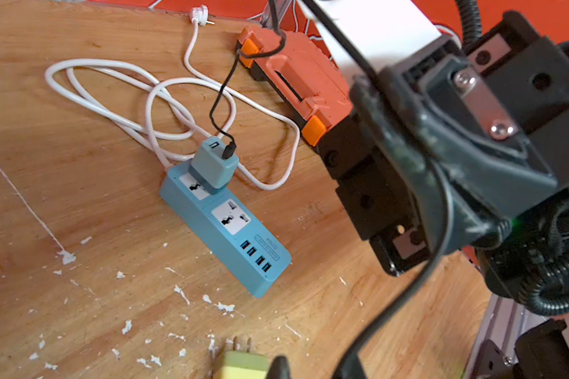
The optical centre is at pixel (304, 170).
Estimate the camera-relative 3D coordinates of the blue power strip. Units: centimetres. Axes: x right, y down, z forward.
-9.2, 5.7, 38.8

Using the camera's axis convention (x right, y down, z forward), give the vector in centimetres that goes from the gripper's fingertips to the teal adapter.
-10.0, -5.3, 28.1

